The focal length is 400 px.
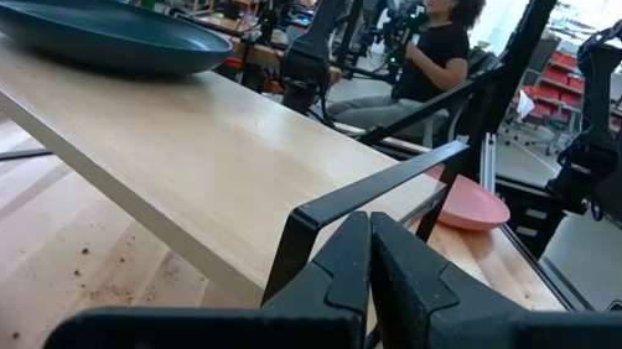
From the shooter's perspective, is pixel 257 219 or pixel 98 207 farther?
pixel 98 207

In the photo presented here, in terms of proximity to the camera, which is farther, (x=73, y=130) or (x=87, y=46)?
(x=87, y=46)

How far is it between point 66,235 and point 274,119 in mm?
210

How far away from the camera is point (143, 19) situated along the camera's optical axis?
40.7 cm

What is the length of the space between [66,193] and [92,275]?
0.128 metres

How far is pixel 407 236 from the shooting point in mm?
85

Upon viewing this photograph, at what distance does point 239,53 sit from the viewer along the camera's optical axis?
177.4 centimetres

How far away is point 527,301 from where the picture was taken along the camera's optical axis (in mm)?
448

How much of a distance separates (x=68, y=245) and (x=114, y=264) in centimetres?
4.4

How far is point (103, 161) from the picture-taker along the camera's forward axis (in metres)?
0.194

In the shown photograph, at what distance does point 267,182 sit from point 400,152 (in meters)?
0.626

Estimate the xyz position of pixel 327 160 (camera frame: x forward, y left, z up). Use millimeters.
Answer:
(279, -12, 10)

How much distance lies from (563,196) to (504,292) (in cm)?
53.1

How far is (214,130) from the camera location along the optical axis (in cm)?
26.9

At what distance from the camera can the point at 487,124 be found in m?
0.797

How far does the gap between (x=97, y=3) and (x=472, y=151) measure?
707 mm

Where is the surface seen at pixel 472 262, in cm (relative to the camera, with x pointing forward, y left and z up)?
(49.6, -20.4, -11.2)

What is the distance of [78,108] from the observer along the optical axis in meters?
0.241

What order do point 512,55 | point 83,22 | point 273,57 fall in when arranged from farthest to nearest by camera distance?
point 273,57 → point 512,55 → point 83,22

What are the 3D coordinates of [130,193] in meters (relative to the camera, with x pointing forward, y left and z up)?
(0.178, 0.077, -0.008)

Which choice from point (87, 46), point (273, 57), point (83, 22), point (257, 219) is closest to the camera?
point (257, 219)

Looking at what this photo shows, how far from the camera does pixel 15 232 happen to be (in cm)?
35.0

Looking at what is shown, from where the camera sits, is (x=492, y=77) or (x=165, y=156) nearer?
(x=165, y=156)
